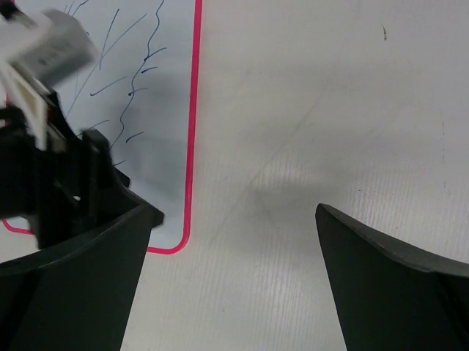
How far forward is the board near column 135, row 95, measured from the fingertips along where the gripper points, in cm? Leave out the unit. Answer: 20.4
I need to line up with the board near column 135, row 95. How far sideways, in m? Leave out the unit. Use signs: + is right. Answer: -0.114
